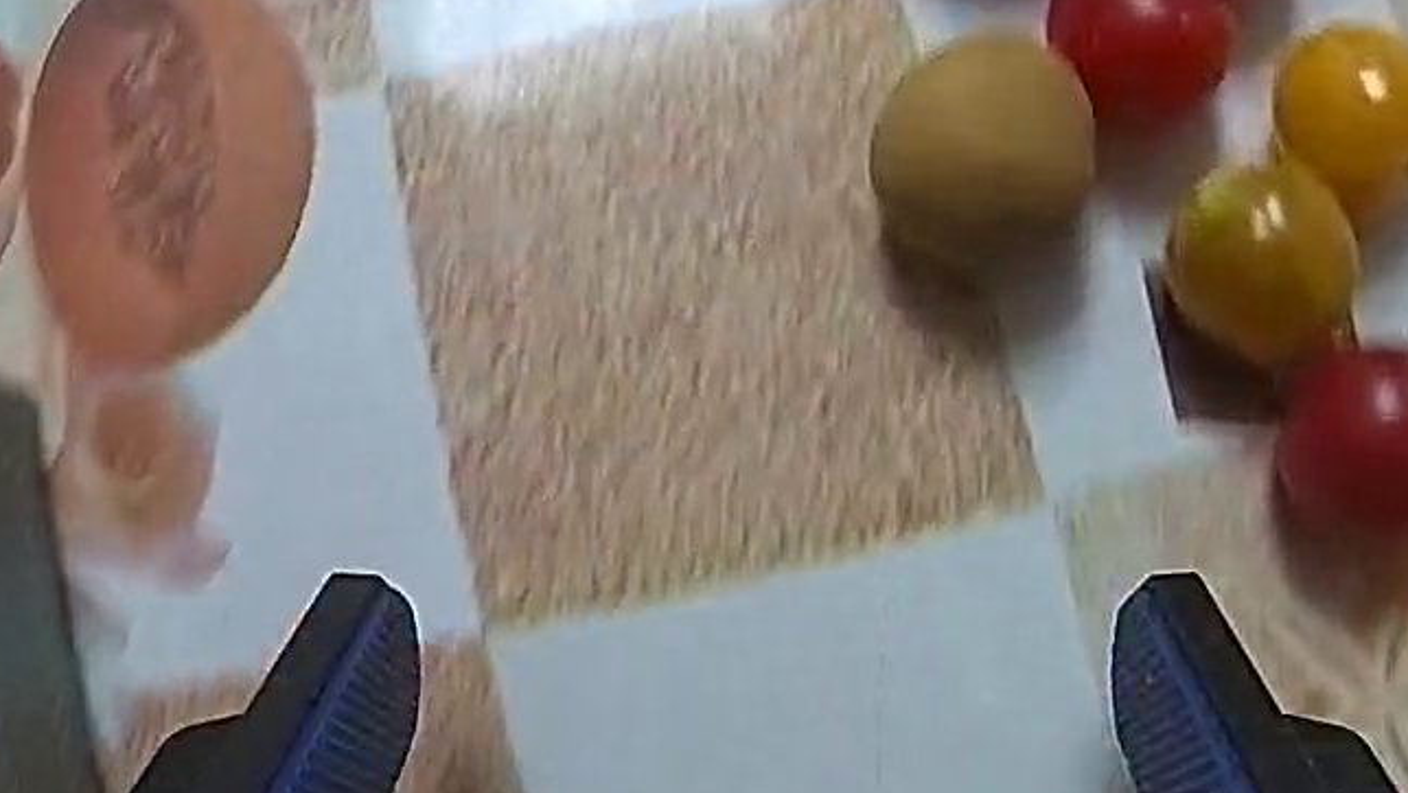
Q1. Grasp planning: width of the tan round fruit at pixel (988, 130)?
A: 0.025 m
B: 0.052 m
C: 0.036 m
A1. A

Q2. The red tomato at pixel (1146, 31) is how far from the camera?
A: 0.479 m
B: 0.877 m
C: 0.261 m
D: 0.143 m
A2. D

